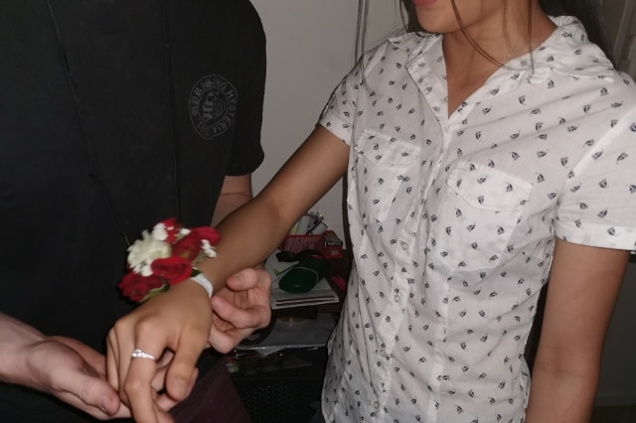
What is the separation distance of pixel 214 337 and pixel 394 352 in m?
0.36

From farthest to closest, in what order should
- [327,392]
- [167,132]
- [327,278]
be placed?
1. [327,278]
2. [327,392]
3. [167,132]

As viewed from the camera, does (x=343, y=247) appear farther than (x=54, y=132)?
Yes

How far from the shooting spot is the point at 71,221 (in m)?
0.86

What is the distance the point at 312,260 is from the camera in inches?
68.0

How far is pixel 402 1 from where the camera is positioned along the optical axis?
4.89 feet

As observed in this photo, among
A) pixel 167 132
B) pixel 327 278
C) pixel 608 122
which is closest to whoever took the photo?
pixel 608 122

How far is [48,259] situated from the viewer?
0.85 metres

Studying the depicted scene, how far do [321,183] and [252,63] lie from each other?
0.29m

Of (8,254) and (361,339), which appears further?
(361,339)

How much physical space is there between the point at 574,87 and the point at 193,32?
0.69 meters

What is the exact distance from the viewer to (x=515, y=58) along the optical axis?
36.4 inches

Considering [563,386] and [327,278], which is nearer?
[563,386]

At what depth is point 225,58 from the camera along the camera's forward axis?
1050 millimetres

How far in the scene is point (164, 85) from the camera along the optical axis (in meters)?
0.97

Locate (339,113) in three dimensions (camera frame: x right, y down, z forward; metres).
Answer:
(0.05, -0.21, 1.13)

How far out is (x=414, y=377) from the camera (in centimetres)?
99

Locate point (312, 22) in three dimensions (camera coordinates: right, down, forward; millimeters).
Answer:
(-18, -619, 1692)

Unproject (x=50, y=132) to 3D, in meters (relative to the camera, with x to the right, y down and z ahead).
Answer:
(-0.42, -0.13, 0.82)

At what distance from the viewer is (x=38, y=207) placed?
0.83 metres

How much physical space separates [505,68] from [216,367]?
82cm

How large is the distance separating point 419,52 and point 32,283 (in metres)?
0.85

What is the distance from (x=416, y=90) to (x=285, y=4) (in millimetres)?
797
